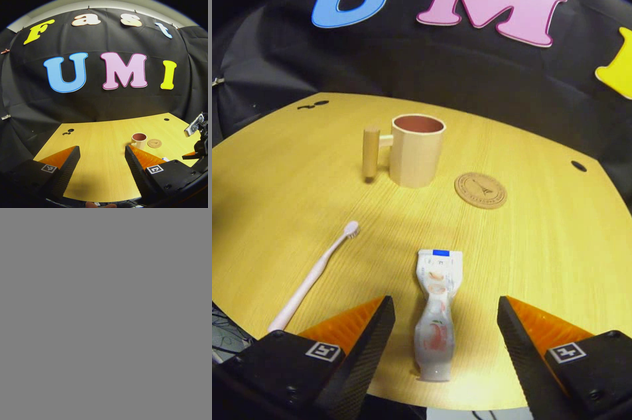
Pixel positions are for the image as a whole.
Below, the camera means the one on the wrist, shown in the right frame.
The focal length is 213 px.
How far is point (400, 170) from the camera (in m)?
0.306
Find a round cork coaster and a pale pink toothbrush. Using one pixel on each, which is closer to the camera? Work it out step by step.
Round cork coaster: at (480, 190), depth ~ 36.2 cm
Pale pink toothbrush: at (313, 279), depth ~ 18.1 cm
Compare the depths: 18.1 < 36.2
Answer: pale pink toothbrush
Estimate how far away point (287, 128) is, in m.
0.415
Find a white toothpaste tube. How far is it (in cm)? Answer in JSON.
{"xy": [436, 312], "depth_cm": 16.6}
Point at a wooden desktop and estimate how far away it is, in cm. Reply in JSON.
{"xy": [565, 256], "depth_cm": 28.9}
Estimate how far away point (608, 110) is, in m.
0.448
